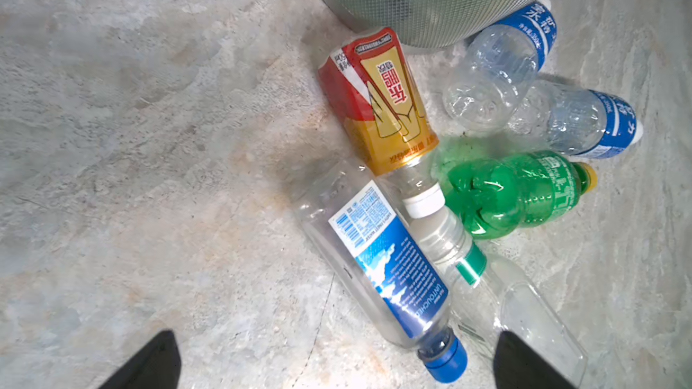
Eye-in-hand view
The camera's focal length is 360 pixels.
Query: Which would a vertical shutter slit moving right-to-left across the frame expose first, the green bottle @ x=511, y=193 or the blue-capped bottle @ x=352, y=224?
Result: the green bottle
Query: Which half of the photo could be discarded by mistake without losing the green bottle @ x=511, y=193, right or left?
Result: left
